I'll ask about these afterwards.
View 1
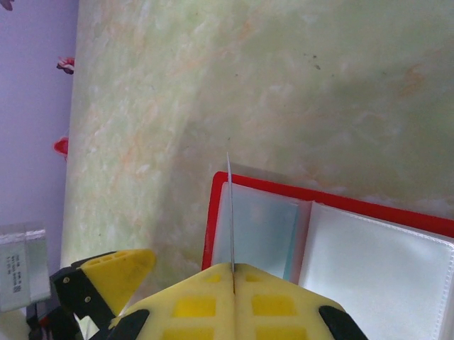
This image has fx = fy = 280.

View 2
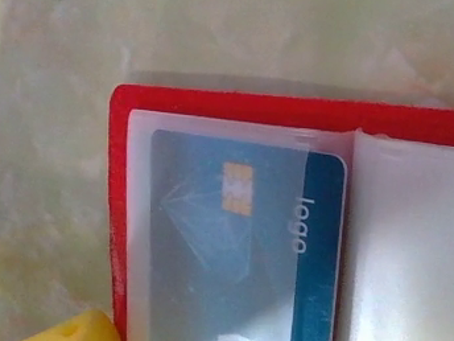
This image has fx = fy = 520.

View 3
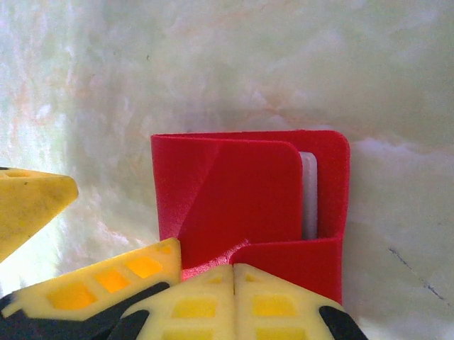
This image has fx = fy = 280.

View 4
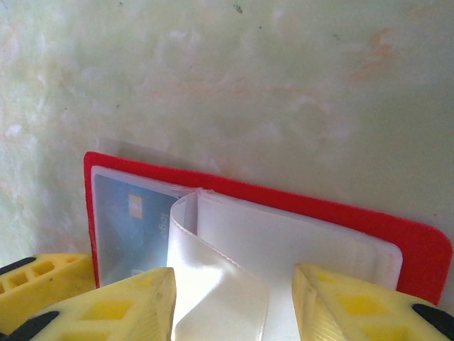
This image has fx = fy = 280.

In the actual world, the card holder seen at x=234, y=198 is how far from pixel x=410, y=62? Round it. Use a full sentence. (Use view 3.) distance from the card holder seen at x=234, y=198 to pixel x=410, y=62 is roughly 0.06 m
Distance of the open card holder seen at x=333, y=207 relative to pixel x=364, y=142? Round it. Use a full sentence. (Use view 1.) Going straight from pixel x=364, y=142 to the open card holder seen at x=333, y=207 covers 0.04 m.
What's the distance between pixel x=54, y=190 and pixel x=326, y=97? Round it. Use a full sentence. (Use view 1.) Pixel x=54, y=190 and pixel x=326, y=97 are 0.60 m apart.
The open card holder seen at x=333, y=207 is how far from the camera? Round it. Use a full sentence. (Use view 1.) Relative to the camera, the open card holder seen at x=333, y=207 sits at a depth of 0.14 m.
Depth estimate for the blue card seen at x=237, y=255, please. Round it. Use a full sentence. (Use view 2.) The blue card seen at x=237, y=255 lies at roughly 0.12 m from the camera.
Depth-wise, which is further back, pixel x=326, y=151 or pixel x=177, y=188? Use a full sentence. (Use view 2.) Measured from the camera, the farther of pixel x=326, y=151 and pixel x=177, y=188 is pixel x=177, y=188.
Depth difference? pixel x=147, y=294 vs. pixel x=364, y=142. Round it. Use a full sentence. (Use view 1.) Relative to the camera, pixel x=147, y=294 is deeper than pixel x=364, y=142 by 0.14 m.
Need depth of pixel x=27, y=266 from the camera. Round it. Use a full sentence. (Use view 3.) Measured from the camera, pixel x=27, y=266 is 0.30 m away.
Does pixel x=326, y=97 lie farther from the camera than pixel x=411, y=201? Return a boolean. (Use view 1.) True
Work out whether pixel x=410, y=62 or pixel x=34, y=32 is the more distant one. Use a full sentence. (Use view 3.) For pixel x=410, y=62 versus pixel x=34, y=32, the deeper object is pixel x=34, y=32.
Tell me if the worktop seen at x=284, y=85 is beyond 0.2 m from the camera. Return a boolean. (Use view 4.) False
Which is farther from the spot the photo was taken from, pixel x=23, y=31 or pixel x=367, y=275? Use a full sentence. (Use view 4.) Of pixel x=23, y=31 and pixel x=367, y=275, the one sitting further away is pixel x=23, y=31.
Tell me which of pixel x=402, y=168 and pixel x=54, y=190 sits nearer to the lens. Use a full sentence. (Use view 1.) Between pixel x=54, y=190 and pixel x=402, y=168, the nearer to the camera turns out to be pixel x=402, y=168.
